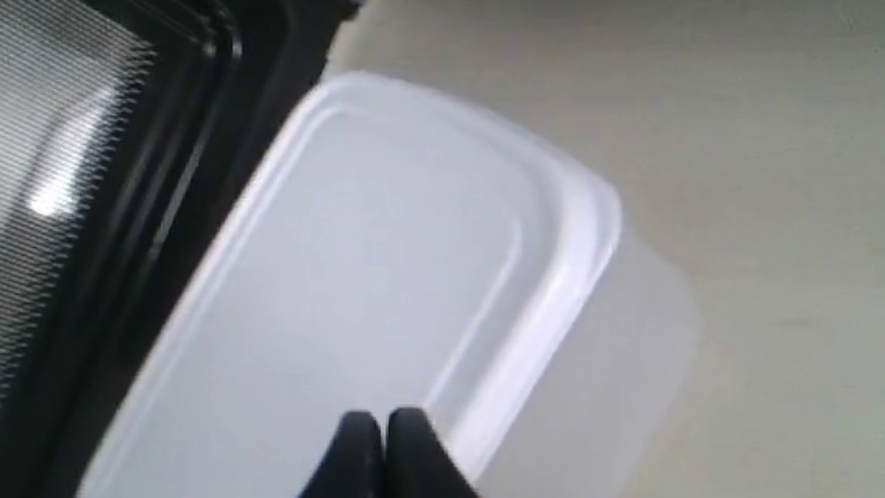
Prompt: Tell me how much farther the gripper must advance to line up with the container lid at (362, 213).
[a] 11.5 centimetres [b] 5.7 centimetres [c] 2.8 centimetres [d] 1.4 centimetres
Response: [a]

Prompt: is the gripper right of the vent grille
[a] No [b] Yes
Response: [b]

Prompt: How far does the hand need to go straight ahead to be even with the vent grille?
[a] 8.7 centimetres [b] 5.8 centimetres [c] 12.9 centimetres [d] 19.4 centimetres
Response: [d]

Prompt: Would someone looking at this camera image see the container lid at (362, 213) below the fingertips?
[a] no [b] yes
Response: [a]

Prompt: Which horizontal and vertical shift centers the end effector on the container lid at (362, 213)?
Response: 0.4 centimetres left, then 0.6 centimetres up

